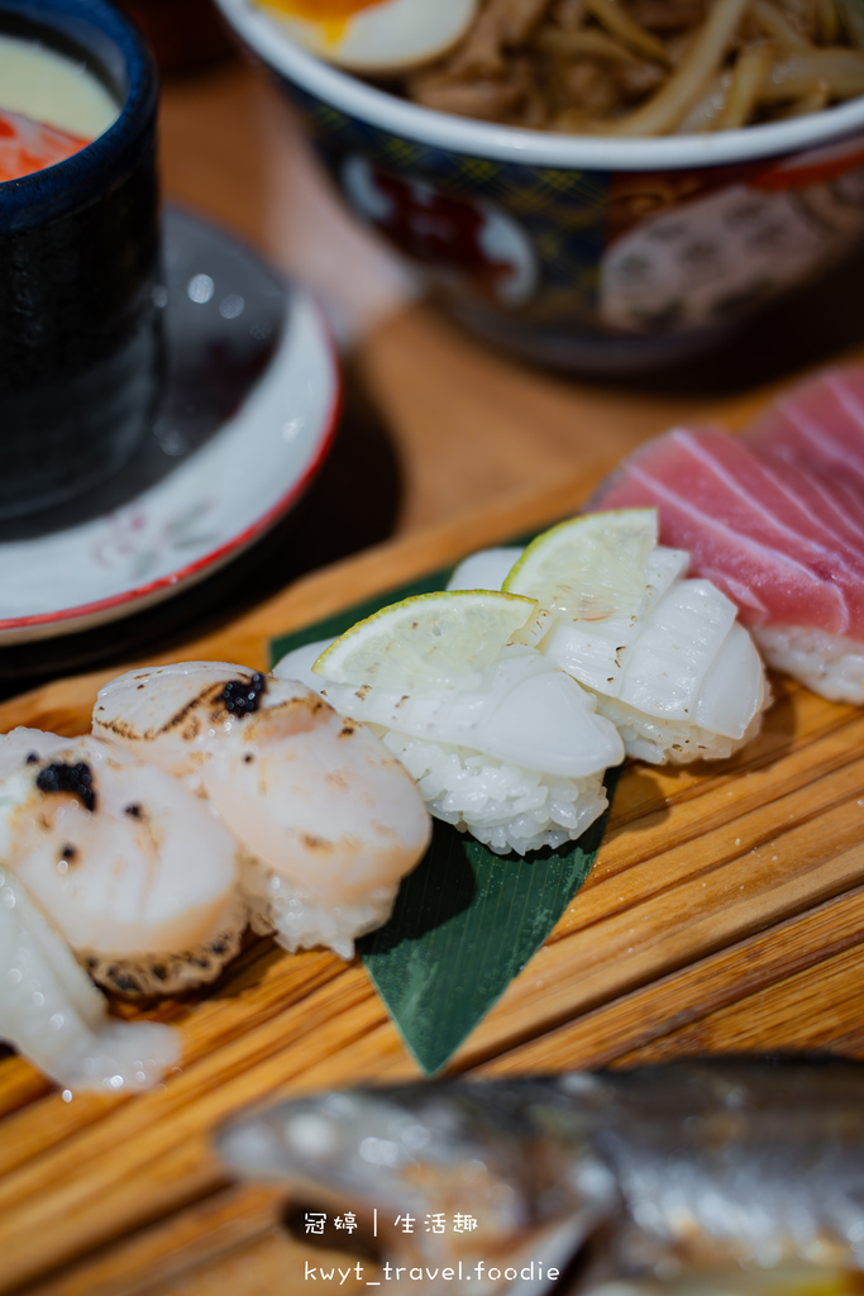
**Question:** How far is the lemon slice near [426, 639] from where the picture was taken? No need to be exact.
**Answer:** 11in

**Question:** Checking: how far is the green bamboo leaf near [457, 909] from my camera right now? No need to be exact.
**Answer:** 11in

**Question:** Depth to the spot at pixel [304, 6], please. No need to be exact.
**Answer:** 14in

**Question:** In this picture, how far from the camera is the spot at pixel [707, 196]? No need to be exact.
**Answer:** 13in

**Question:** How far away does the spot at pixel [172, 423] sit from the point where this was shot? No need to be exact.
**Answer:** 14in

